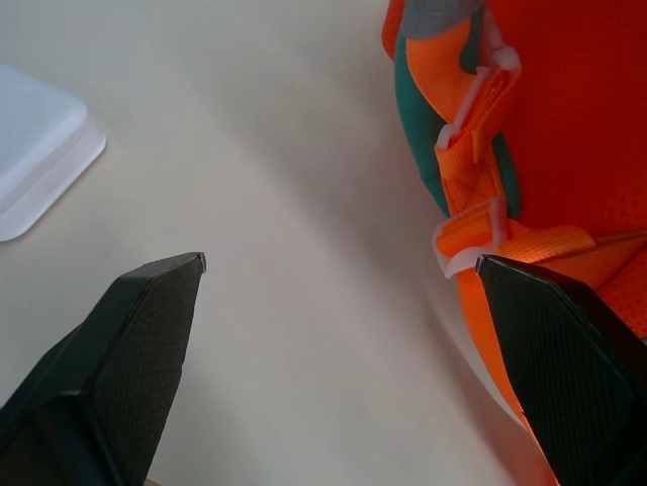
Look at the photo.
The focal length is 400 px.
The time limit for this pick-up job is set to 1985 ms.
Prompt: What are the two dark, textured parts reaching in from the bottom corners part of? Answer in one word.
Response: Gripper

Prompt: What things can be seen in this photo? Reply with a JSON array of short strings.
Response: ["orange fabric item with straps", "white object with rounded corners", "pale flat surface", "two dark gripper fingers"]

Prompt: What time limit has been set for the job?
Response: 1985 ms

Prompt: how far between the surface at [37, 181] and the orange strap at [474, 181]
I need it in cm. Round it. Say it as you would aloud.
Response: Nineteen centimetres

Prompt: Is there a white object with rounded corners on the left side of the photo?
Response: Yes, there is.

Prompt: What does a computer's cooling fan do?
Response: It moves air through the computer to carry heat away from its parts.

